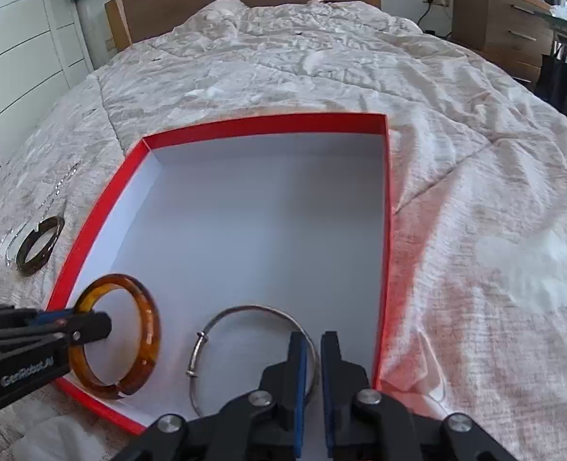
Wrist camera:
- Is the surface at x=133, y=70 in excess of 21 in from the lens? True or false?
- true
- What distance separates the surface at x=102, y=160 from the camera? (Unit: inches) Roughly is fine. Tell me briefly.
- Around 12 in.
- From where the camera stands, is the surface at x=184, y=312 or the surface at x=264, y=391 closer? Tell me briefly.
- That would be the surface at x=264, y=391.
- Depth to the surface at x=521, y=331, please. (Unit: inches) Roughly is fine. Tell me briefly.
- 4 in from the camera.
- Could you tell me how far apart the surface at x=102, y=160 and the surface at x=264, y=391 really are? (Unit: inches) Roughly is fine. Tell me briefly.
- About 14 in apart.
